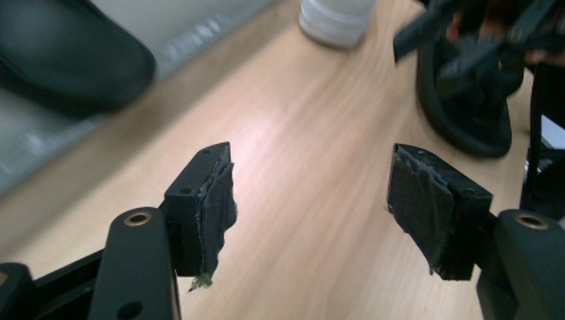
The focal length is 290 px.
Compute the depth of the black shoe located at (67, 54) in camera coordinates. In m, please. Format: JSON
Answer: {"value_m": 0.217}
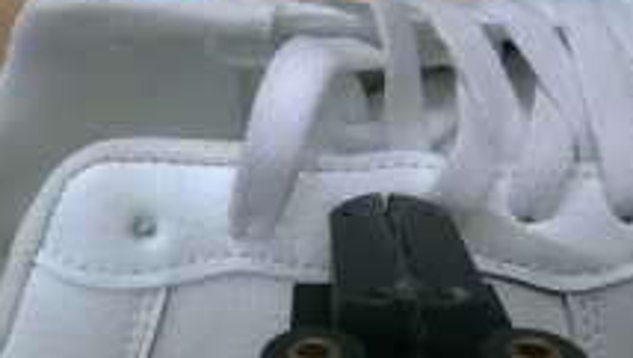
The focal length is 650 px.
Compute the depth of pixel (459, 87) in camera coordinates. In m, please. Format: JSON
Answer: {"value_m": 0.136}
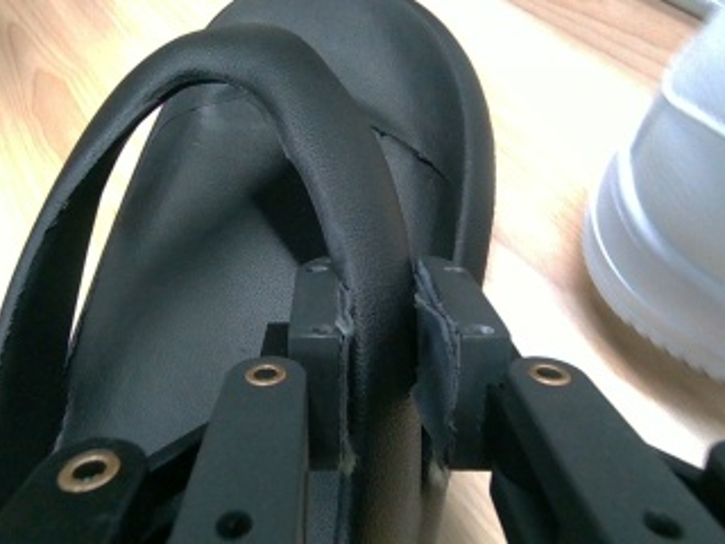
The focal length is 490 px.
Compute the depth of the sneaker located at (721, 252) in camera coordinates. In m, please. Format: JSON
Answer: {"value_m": 0.111}
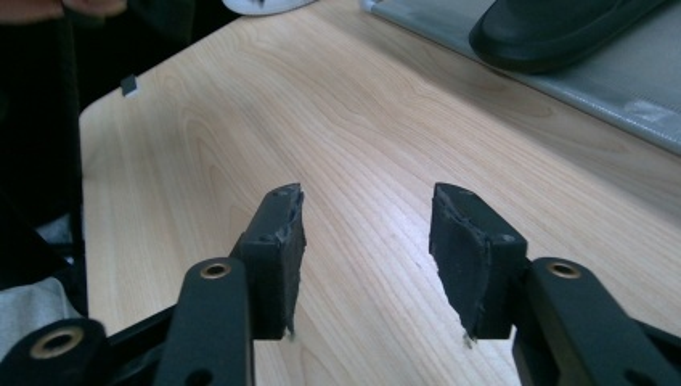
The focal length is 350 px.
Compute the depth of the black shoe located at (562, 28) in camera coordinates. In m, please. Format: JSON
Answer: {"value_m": 0.233}
